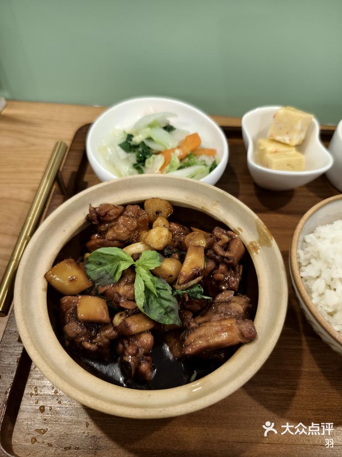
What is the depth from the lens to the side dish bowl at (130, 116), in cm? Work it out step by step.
Edges: (86, 140), (228, 145)
Physical size across the line of sight: about 15.2 cm
Size in pixels = sqrt((228 - 86)^2 + (145 - 140)^2) = 142 px
Focal length: about 300 px
Depth = focal length * physical size / size in pixels = 300 * 15.2 / 142 = 32.1 cm
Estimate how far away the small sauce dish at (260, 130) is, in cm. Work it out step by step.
Edges: (246, 157), (332, 158)
Physical size across the line of sight: about 9.5 cm
Size in pixels = sqrt((332 - 246)^2 + (158 - 157)^2) = 86 px
Depth = focal length * physical size / size in pixels = 300 * 9.5 / 86 = 33.1 cm
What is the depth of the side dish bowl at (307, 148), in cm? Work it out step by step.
Edges: (246, 158), (332, 158)
Physical size across the line of sight: about 9.4 cm
Size in pixels = 332 - 246 = 86 px
Depth = focal length * physical size / size in pixels = 300 * 9.4 / 86 = 32.8 cm
